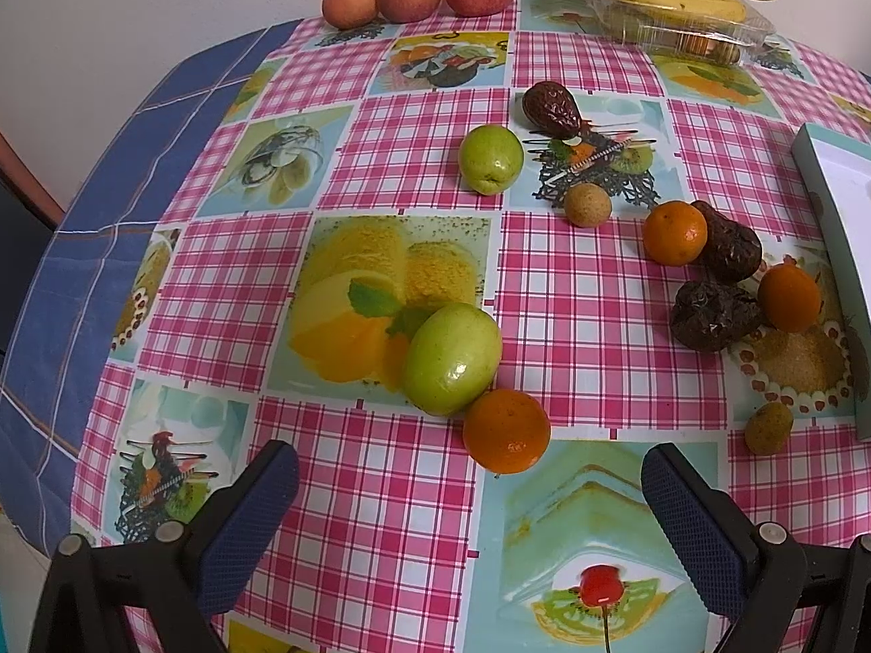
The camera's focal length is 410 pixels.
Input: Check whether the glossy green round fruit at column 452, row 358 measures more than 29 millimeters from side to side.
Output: yes
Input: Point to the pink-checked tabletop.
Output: column 366, row 495
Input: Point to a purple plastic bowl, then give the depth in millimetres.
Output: not in the image
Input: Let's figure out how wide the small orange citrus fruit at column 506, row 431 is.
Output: roughly 35 millimeters
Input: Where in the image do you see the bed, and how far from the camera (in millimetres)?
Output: no bed in view
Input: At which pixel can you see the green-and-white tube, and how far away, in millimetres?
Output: not visible
